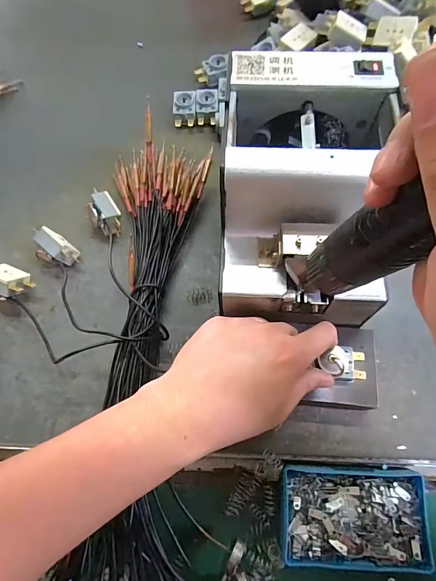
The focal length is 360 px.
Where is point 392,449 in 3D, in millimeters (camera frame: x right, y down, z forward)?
(146, 133, 299)

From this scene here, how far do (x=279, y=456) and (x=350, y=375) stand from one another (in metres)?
0.090

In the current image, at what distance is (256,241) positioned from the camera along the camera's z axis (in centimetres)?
28.6

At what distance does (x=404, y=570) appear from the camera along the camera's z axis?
0.276 metres

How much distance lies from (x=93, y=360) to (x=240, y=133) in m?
0.240

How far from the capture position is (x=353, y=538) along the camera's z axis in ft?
0.936

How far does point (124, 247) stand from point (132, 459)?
0.777ft

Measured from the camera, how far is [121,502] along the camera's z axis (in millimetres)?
199

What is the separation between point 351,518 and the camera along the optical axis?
0.960 feet

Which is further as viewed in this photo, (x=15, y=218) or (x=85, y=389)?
(x=15, y=218)

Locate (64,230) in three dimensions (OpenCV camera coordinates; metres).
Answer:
(-0.165, -0.064, 0.385)

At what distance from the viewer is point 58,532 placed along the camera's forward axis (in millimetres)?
186

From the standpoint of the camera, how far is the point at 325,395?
29.2 cm

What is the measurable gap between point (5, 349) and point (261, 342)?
251 mm

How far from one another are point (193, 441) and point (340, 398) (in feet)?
0.460

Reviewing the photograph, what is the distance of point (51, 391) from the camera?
32.4 cm

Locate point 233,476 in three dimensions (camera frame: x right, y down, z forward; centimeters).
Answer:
(1.4, 16.8, 32.4)

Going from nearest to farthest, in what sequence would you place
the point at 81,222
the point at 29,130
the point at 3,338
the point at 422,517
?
the point at 422,517
the point at 3,338
the point at 81,222
the point at 29,130

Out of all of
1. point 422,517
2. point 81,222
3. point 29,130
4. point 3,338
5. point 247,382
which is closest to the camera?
point 247,382

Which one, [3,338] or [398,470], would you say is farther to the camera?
[3,338]

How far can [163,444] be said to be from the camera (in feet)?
0.671

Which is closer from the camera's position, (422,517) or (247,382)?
(247,382)

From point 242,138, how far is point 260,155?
7.5 cm
